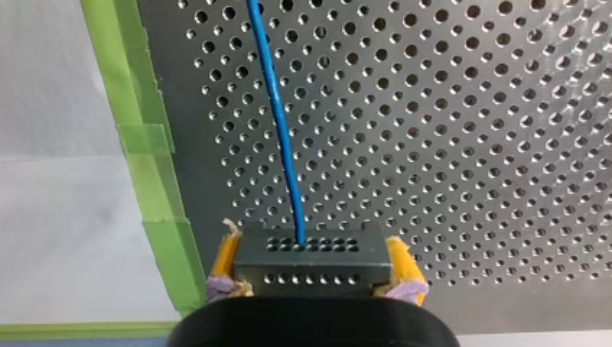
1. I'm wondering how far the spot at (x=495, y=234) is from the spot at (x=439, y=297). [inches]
Somewhere around 3.2 in.
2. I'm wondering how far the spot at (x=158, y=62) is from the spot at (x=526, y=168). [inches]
Somewhere around 11.4 in.
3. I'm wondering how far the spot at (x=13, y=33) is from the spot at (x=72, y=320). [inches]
Somewhere around 12.0 in.
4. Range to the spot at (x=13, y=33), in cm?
It's about 32.5 cm away.
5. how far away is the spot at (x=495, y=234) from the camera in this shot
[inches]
14.5 in.
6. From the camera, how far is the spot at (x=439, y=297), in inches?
About 16.0 in.
